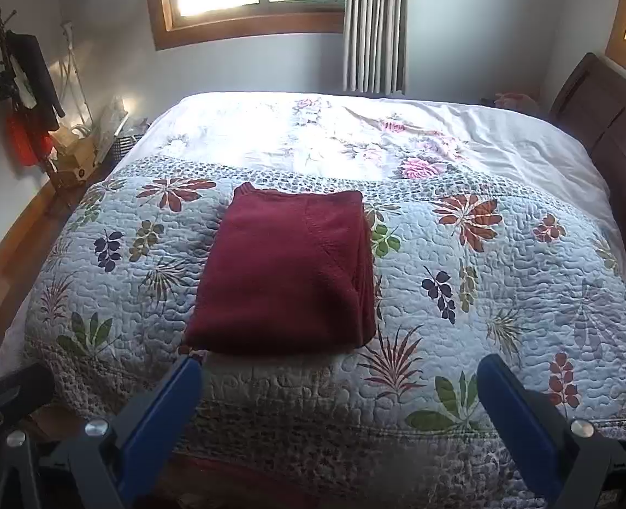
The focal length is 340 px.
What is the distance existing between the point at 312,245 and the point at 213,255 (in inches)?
5.97

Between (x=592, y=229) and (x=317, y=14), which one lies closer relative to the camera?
(x=592, y=229)

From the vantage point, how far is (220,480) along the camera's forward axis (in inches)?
21.01

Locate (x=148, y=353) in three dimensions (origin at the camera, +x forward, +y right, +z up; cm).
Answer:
(48.1, -26.8, -15.5)

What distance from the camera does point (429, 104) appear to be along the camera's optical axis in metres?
1.330

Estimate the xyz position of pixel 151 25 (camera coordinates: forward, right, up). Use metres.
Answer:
(1.830, -1.219, 1.670)

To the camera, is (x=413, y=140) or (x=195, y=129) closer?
(x=413, y=140)

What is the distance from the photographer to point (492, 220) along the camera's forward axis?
0.618 metres

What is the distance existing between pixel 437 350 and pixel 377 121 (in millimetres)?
1057

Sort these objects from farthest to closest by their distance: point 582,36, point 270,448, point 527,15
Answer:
point 527,15 → point 582,36 → point 270,448

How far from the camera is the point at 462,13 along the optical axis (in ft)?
4.737

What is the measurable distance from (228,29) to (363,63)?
0.945 meters

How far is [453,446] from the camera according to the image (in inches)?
15.23

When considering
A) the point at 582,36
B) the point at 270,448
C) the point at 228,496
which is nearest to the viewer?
the point at 270,448

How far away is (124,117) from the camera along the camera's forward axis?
2.295 m

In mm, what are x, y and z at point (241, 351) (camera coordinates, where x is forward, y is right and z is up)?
(423, -95, -125)

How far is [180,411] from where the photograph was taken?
10.4 centimetres

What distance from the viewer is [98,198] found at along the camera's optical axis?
0.665 m

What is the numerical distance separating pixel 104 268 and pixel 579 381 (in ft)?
2.811

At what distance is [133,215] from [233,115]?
963mm

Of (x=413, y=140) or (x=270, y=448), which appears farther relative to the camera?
(x=413, y=140)

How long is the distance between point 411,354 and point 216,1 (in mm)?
2480

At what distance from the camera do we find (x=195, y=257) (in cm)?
57.9
